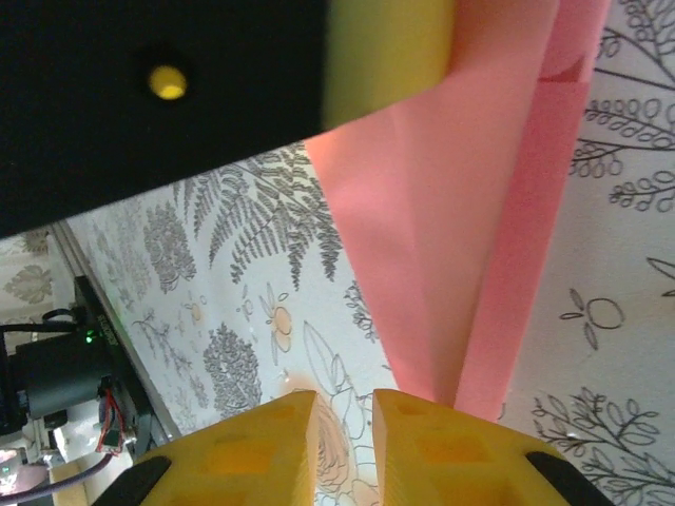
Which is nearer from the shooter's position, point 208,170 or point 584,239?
point 208,170

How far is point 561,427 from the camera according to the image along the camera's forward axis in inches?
3.22

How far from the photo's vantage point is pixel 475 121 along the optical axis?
0.081m

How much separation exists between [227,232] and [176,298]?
80 mm

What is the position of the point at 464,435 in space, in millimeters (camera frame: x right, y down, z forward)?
(21, 31, 70)

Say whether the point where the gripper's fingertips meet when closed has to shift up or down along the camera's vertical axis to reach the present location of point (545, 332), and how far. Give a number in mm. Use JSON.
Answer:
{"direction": "up", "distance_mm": 20}

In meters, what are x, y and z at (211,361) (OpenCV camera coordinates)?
(-0.066, 0.055, 0.209)

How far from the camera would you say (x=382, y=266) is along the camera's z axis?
4.30 inches

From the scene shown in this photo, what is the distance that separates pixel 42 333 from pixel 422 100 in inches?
15.85

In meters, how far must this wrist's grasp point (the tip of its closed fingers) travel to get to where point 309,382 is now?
0.055

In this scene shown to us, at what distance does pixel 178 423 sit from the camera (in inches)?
10.36

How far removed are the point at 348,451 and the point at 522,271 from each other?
0.289 ft

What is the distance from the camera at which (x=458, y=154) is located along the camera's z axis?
0.280 feet

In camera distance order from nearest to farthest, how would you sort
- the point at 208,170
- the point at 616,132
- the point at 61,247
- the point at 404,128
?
the point at 208,170
the point at 616,132
the point at 404,128
the point at 61,247

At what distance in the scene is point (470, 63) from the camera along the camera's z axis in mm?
76

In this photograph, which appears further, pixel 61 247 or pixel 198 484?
pixel 61 247

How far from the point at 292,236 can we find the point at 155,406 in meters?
0.231

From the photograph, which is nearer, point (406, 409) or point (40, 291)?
point (406, 409)

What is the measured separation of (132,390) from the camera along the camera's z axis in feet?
1.033

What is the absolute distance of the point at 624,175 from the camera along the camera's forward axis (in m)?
0.068

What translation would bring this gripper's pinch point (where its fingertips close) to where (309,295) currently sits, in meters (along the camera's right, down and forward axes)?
(-0.012, -0.021, 0.045)

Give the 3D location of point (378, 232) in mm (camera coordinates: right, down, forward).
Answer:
(10, -5, 109)

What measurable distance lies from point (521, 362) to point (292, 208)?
8.4 centimetres

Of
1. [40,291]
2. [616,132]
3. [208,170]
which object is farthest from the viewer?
[40,291]

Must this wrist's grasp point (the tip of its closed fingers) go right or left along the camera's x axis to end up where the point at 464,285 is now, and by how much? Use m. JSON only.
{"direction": "right", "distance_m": 0.026}

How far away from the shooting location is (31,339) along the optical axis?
34.9cm

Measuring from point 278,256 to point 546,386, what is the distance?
0.095 meters
